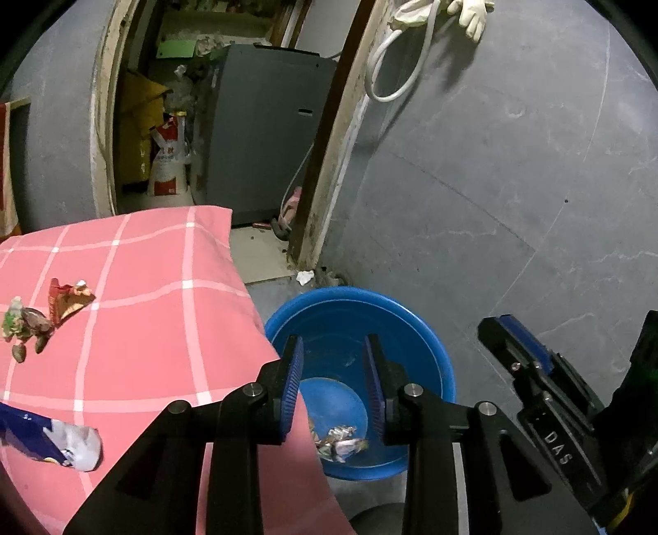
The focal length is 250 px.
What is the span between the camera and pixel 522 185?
41.5 centimetres

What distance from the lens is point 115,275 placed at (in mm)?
190

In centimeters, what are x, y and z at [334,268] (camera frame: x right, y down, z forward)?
(1.7, -3.7, 107.2)

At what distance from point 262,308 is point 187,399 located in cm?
75.5

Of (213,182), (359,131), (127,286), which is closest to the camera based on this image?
(127,286)

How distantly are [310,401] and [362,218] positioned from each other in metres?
0.637

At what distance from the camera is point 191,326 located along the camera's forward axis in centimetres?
16.8

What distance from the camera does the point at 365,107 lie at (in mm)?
649

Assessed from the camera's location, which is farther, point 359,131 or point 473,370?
point 359,131

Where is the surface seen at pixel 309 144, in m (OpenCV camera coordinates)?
(-0.099, -0.612, 1.046)

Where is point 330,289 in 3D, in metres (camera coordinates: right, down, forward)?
(0.000, 0.018, 0.369)

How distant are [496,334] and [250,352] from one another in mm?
170

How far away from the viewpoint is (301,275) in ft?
3.303

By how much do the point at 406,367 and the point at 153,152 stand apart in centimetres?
160.1

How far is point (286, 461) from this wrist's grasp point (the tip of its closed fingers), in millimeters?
93

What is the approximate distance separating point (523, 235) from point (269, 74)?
0.997m

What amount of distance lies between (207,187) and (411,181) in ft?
2.595

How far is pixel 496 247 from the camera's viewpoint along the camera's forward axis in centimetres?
50.3

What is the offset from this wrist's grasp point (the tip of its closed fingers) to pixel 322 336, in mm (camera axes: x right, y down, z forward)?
(-13, 69, 301)

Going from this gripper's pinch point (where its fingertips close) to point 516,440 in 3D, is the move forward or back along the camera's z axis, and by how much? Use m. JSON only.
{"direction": "back", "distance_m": 0.083}

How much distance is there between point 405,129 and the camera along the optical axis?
2.128 feet

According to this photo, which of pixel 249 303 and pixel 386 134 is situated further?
pixel 386 134

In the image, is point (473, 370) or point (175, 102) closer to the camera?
point (473, 370)

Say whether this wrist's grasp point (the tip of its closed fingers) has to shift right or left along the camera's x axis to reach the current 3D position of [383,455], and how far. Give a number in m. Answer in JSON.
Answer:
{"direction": "right", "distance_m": 0.070}

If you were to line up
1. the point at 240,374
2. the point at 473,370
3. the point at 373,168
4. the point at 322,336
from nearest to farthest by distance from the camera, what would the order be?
the point at 240,374 < the point at 322,336 < the point at 473,370 < the point at 373,168

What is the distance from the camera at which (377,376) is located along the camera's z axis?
0.086 metres

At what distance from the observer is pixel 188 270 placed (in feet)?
0.677
